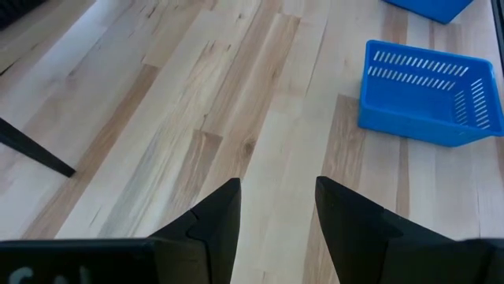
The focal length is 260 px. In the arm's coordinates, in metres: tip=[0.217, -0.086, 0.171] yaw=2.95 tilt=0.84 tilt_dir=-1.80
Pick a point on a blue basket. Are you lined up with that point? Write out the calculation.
Blue basket: at (431, 102)
Where the gripper would land if lowered vertically: (258, 244)
Gap right in the picture ≈ 0.249 m
Gap up in the picture ≈ 0.187 m
Picture right, in the arm's axes = (cos(yaw), sin(yaw)) = (cos(2.95), sin(2.95)) = (-0.982, 0.190)
Picture up, in the arm's axes = (-sin(yaw), cos(yaw)) = (-0.190, -0.982)
Move = gap right × picture right + gap up × picture up = 0.249 × (-0.982, 0.190) + 0.187 × (-0.190, -0.982) = (-0.280, -0.136) m
Goal = tip + move = (0.217, -0.086) + (-0.280, -0.136) = (-0.063, -0.222) m
Distance to move = √((-0.280)² + (-0.136)²) = 0.311 m
Lined up (within 0.02 m)? 0.311 ≥ 0.02, so no
